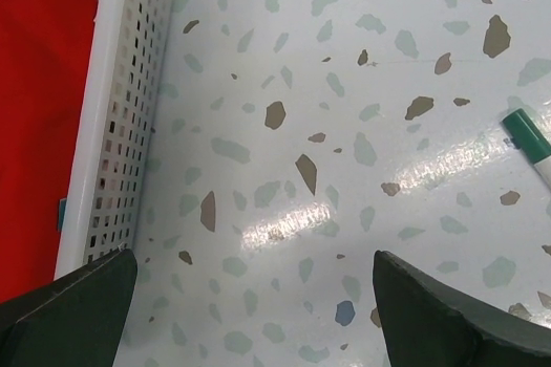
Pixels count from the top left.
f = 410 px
[request] Compute the norm of the vector from the green cap seen at (528,138) to the white basket seen at (134,0). Give it in mm.
[reply] Roughly 233 mm.
